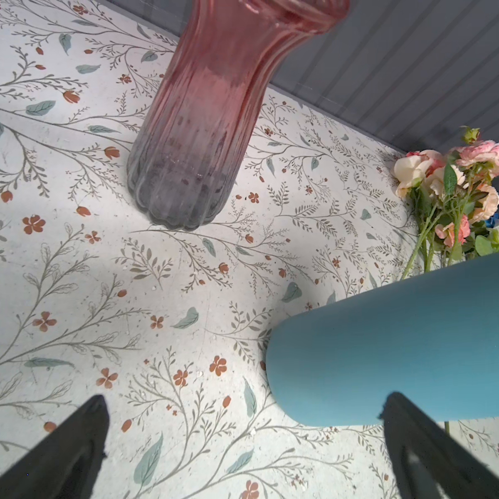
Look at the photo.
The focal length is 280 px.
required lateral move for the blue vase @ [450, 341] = right
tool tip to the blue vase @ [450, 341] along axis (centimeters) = 4.4
